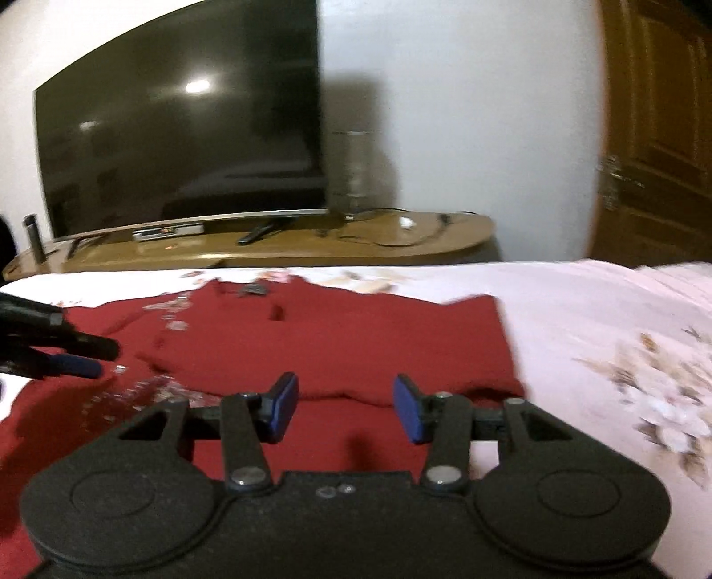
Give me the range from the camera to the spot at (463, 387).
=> ~265 mm
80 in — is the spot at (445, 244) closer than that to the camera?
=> Yes
